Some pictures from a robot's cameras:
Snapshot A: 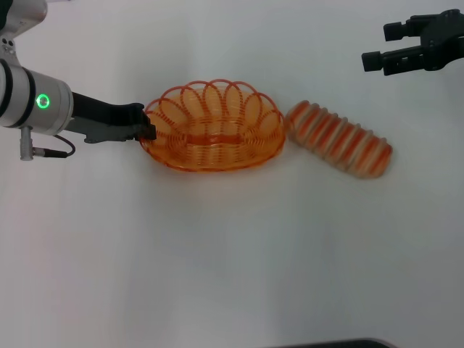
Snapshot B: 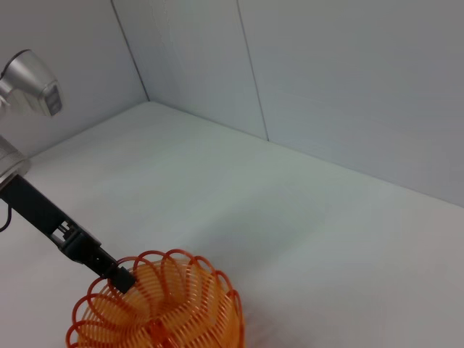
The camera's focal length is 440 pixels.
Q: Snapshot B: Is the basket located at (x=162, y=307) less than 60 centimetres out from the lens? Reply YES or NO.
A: YES
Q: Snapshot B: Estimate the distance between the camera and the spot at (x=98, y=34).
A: Roughly 85.1 centimetres
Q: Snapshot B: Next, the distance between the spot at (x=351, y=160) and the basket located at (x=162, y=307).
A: Roughly 28.3 centimetres
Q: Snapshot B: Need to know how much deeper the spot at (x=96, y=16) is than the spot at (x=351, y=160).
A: Roughly 30.0 centimetres
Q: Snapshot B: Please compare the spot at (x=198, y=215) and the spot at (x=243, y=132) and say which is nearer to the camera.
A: The spot at (x=198, y=215)
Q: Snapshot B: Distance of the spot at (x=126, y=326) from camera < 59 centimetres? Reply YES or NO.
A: YES
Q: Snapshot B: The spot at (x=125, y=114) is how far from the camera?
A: Roughly 90.1 centimetres
